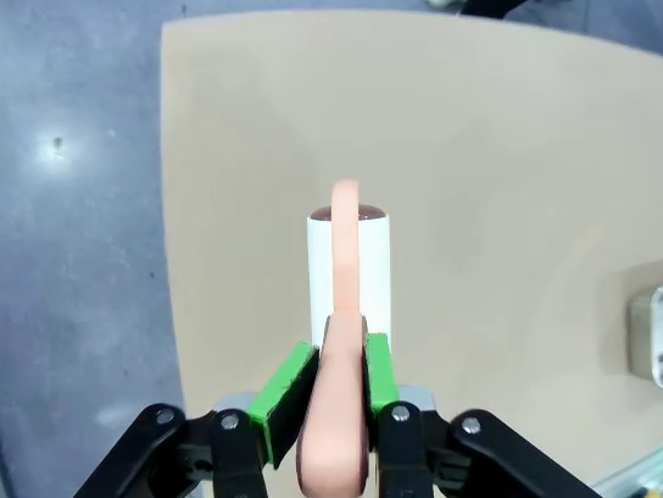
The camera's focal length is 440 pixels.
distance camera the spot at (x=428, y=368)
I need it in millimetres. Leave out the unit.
421
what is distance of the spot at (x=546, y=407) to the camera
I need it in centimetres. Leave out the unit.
44.0
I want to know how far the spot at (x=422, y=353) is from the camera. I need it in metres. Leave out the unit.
0.421
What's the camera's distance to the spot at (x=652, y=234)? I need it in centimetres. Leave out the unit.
49.2
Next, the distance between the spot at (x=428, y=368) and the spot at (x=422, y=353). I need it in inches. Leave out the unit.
0.7
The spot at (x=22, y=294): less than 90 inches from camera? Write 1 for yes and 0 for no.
1
